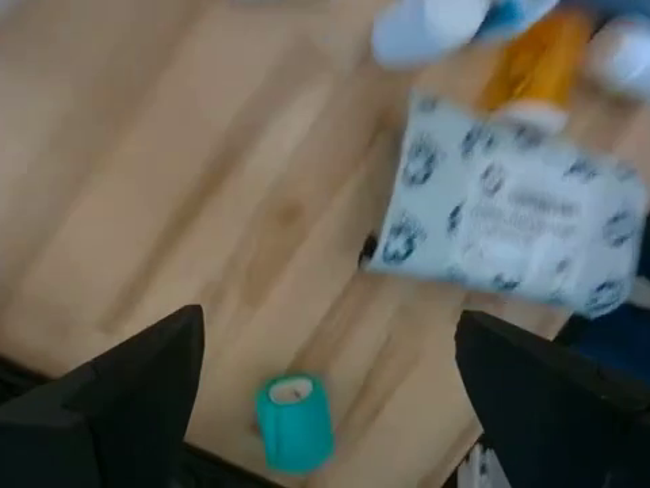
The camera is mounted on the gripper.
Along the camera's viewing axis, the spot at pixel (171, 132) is 277 millimetres out.
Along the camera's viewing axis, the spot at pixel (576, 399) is 70 millimetres out.
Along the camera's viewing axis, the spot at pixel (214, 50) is 276 millimetres out.
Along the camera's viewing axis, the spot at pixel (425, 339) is 360 millimetres out.
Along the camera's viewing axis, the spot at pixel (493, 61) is 335 millimetres out.
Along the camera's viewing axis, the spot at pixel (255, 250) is 306 millimetres out.
